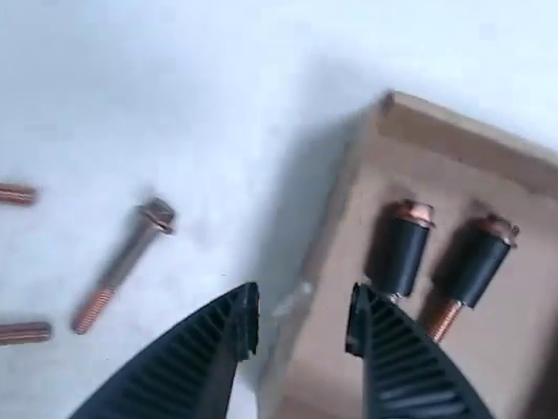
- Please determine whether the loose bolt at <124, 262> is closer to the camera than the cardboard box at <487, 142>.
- No.
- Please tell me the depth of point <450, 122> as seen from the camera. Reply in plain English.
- In camera coordinates, point <450, 122> has a depth of 180 mm.
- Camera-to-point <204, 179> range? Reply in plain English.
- Measured from the camera, point <204, 179> is 220 mm away.
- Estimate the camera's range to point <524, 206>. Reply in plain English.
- The camera sees point <524, 206> at a depth of 229 mm.
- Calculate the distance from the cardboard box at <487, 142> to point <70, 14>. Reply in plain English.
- distance from the cardboard box at <487, 142> to point <70, 14> is roughly 183 mm
